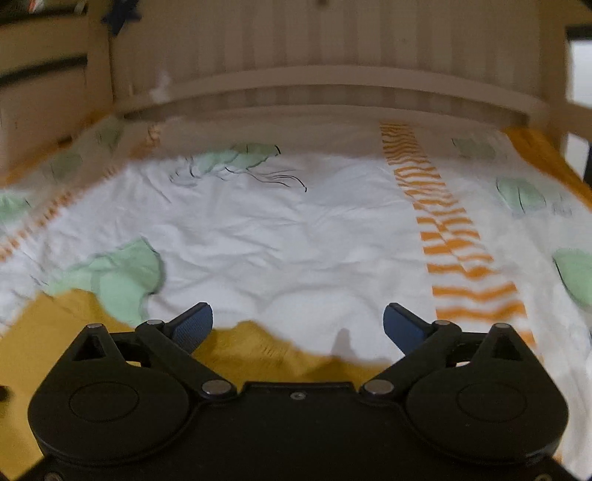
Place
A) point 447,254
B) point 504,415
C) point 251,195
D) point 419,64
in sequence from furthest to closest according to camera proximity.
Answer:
1. point 419,64
2. point 251,195
3. point 447,254
4. point 504,415

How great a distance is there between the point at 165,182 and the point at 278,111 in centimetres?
48.4

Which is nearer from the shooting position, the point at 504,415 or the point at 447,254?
the point at 504,415

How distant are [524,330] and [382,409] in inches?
8.59

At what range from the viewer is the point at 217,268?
0.282 m

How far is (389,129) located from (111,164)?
891mm

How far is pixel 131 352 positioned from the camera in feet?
0.247

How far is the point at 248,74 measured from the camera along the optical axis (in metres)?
0.838

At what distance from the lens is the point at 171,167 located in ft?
2.186

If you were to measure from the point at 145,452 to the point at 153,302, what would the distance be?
224 mm

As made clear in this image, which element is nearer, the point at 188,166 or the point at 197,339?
the point at 197,339

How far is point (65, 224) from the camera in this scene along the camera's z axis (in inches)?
17.06

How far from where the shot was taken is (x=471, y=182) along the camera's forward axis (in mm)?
433

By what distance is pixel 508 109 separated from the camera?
65.7cm

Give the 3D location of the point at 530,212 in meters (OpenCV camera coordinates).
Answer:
(0.380, -0.049, 0.333)

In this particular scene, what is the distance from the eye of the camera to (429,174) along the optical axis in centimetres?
47.9

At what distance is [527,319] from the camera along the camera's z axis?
0.583ft

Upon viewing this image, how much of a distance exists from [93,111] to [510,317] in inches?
60.31

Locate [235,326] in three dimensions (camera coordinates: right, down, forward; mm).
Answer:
(-50, 67, 209)

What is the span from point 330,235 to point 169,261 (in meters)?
0.196

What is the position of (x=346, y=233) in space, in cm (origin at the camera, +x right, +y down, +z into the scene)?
(5.7, -1.0, 32.1)

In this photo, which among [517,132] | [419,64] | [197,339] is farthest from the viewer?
[419,64]
